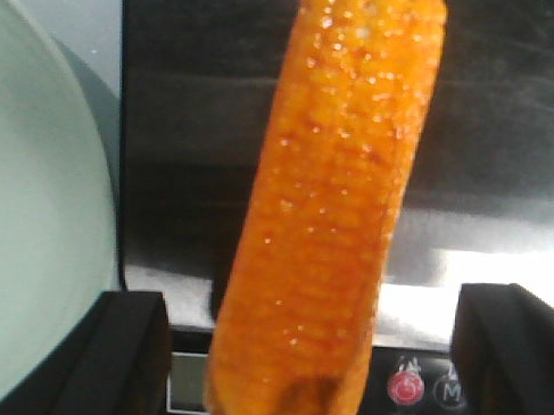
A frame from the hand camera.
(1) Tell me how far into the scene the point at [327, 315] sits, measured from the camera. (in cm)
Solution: approximately 12.8 centimetres
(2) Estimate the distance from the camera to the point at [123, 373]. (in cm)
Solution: approximately 8.7 centimetres
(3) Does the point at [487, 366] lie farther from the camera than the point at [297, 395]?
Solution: no
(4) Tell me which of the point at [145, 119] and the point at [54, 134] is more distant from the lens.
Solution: the point at [54, 134]
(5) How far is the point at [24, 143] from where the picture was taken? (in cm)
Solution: approximately 20.5 centimetres
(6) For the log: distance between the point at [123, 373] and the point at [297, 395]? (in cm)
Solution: approximately 5.4 centimetres
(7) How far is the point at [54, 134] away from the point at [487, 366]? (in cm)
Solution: approximately 16.3 centimetres
